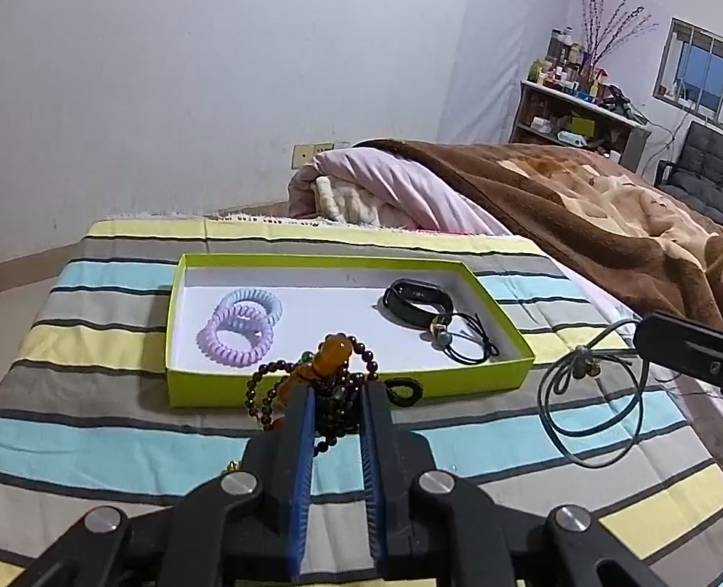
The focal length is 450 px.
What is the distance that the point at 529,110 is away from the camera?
7.623 ft

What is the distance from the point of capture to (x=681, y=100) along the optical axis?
6.407ft

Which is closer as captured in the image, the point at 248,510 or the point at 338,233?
the point at 248,510

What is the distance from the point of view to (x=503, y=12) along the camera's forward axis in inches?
72.59

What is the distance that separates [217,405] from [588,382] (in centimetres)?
32.4

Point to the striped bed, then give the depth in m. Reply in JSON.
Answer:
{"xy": [109, 435], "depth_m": 0.237}

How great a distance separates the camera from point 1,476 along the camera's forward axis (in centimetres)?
18.6

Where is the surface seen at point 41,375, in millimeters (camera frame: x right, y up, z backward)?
(-228, -62, -257)

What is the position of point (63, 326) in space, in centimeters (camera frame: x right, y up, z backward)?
(-24.0, -2.8, -30.3)

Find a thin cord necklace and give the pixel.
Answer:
[596, 420]

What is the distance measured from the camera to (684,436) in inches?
12.97

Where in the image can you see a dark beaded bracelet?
(313,373)

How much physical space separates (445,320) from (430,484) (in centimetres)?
32.2

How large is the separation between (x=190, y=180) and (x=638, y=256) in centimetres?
125.8

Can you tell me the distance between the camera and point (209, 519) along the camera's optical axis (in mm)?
68

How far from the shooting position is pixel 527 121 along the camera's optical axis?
2.339 metres

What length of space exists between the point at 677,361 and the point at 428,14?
1.849m

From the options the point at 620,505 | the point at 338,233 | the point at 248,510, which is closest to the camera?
the point at 248,510

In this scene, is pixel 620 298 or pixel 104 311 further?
pixel 620 298

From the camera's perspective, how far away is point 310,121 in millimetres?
1500
